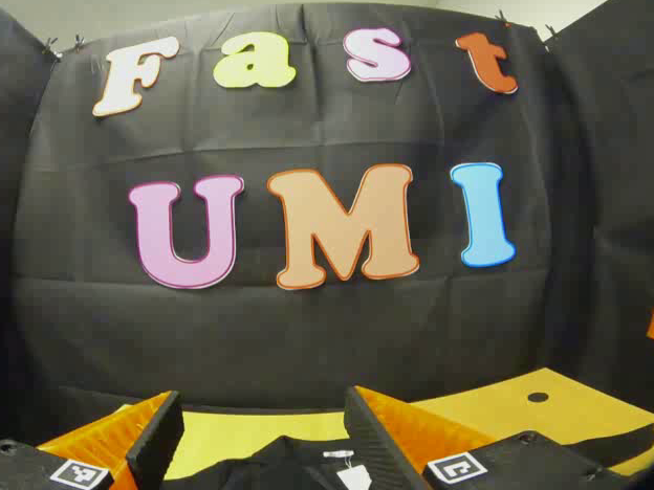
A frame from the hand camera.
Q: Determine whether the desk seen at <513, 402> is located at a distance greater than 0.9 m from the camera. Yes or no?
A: No
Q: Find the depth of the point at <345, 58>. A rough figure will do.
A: Estimated at 0.76 m.
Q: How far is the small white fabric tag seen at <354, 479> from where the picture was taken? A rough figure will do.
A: Depth: 0.38 m.
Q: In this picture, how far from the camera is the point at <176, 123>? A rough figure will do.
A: The point at <176, 123> sits about 0.73 m away.
